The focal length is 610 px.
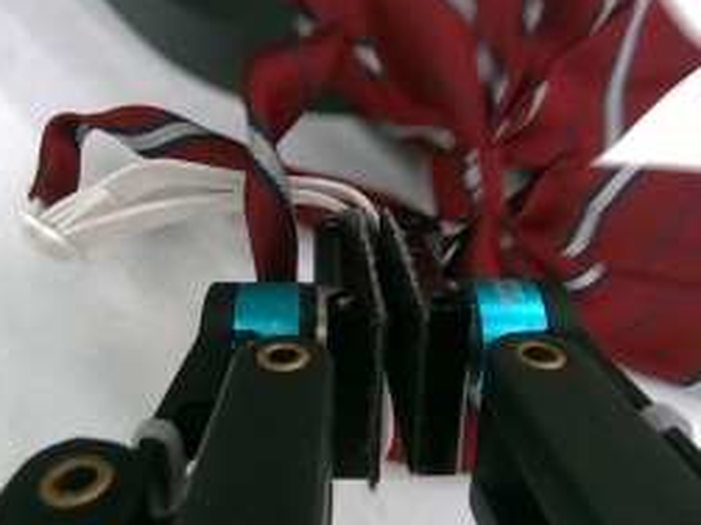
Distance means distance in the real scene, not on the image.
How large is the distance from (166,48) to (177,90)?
0.038ft

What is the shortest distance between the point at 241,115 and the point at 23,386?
8.6cm

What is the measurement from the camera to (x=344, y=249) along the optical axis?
0.095m

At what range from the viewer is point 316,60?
10.2cm

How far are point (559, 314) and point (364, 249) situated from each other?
3.0cm

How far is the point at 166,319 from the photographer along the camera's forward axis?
142 mm

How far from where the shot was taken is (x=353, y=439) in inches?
3.35

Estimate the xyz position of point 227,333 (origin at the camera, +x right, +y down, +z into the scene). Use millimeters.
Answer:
(-16, 9, 81)

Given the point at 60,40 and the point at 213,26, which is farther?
the point at 60,40

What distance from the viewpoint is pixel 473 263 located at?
0.453 feet

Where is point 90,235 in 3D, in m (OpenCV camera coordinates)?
(-0.051, -0.005, 0.115)

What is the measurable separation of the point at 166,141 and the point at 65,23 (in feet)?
0.256

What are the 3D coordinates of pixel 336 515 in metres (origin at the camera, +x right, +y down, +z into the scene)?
(-0.003, 0.054, 0.133)

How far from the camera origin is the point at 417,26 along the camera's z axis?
12.9cm

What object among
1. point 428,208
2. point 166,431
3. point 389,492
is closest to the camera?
point 166,431

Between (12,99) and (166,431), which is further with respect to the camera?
(12,99)

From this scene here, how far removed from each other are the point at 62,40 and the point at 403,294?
13.4 cm

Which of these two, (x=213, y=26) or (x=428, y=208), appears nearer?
(x=213, y=26)

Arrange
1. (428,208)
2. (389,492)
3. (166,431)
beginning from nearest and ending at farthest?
(166,431) < (389,492) < (428,208)

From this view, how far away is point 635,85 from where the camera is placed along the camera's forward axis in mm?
174

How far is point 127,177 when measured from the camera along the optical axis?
11.5 centimetres

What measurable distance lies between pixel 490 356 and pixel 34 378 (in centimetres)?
10.9

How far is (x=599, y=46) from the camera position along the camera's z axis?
166mm
